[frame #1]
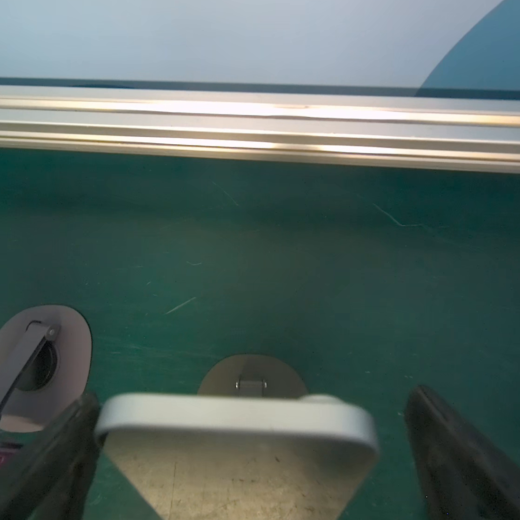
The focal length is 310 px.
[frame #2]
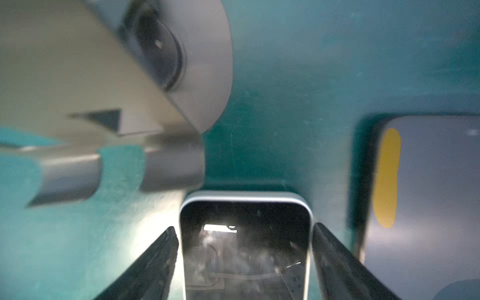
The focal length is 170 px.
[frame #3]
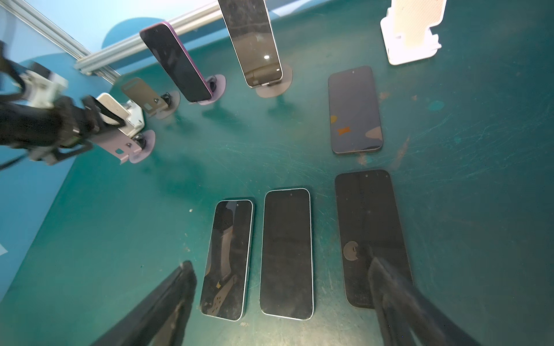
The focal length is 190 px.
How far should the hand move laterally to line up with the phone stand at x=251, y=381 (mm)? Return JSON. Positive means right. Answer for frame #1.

{"right_mm": 4}

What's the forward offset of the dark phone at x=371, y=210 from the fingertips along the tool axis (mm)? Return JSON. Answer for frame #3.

{"value_mm": 127}

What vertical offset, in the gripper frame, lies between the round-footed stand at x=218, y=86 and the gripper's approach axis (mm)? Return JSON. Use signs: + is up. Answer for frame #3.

{"up_mm": 23}

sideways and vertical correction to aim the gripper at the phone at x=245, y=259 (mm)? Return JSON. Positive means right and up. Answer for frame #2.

{"right_mm": 3, "up_mm": -14}

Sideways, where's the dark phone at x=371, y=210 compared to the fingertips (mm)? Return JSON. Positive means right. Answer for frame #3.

{"right_mm": 118}

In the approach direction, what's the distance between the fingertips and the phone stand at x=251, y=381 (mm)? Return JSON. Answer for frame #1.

{"value_mm": 92}

